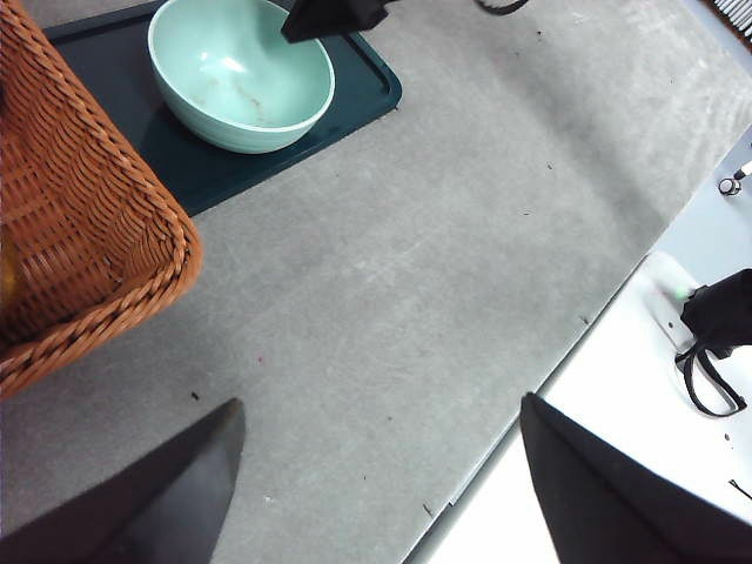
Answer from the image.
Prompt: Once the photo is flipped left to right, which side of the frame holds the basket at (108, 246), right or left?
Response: right

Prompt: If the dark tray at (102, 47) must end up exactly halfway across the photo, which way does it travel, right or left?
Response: right

